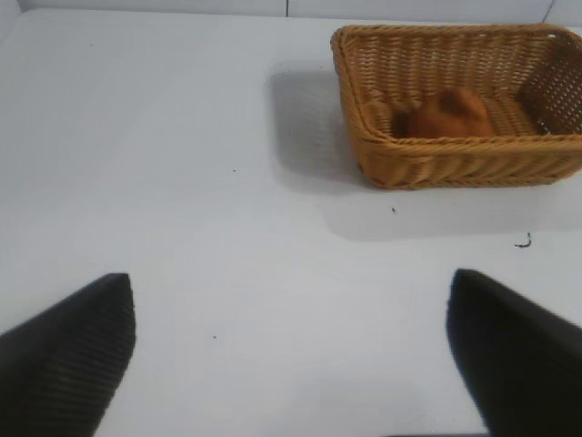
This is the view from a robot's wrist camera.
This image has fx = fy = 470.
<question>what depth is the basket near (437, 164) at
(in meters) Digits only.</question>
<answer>0.427</answer>
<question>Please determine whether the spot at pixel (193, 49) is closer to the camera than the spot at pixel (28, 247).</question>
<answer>no</answer>
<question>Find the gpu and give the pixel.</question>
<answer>not in view</answer>
